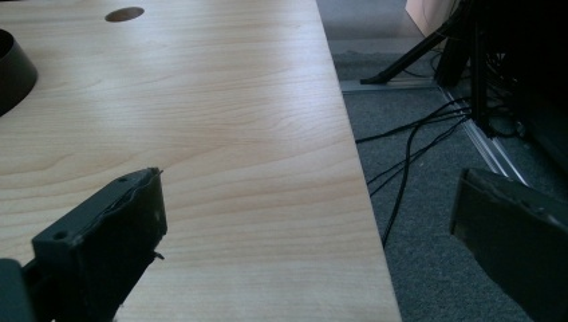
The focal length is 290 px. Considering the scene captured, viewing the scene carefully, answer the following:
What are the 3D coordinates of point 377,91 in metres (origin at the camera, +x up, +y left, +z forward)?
(0.319, -0.435, 1.350)

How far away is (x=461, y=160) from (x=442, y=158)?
64mm

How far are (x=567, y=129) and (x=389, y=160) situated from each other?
536mm

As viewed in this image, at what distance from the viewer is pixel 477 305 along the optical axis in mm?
722

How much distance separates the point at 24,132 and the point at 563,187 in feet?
4.313

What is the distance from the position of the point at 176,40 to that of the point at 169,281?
263 millimetres

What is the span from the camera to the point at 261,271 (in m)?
0.139

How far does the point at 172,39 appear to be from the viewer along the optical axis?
317mm

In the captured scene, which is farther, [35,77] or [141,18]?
[141,18]

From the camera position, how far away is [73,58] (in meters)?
0.302

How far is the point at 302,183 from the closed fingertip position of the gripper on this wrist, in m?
0.062

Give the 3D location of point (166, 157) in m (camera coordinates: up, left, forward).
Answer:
(0.002, 0.078, 0.194)

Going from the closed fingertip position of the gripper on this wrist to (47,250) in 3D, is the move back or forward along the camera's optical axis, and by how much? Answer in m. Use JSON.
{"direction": "back", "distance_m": 0.058}

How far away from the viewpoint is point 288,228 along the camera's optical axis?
15.3 centimetres

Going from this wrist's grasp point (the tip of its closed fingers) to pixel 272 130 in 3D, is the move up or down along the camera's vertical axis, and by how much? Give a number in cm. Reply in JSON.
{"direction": "up", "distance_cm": 2.8}

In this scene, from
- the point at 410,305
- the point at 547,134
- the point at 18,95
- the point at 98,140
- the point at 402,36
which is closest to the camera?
the point at 98,140

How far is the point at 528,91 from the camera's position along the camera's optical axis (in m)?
1.048

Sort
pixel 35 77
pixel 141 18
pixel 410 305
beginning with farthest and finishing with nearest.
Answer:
pixel 410 305, pixel 141 18, pixel 35 77

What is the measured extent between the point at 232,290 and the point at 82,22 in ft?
1.327

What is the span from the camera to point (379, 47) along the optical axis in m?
1.629

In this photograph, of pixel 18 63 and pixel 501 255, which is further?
pixel 18 63

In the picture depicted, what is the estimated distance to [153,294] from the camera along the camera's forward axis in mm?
134

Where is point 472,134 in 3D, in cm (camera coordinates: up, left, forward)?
(10.0, -73.0, 112.0)

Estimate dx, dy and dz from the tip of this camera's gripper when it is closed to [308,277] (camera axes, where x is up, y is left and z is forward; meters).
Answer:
(-0.048, -0.003, 0.023)

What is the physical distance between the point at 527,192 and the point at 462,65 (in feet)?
4.787

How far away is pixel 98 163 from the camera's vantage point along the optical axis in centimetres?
19.5

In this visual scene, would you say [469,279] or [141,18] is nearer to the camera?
[141,18]
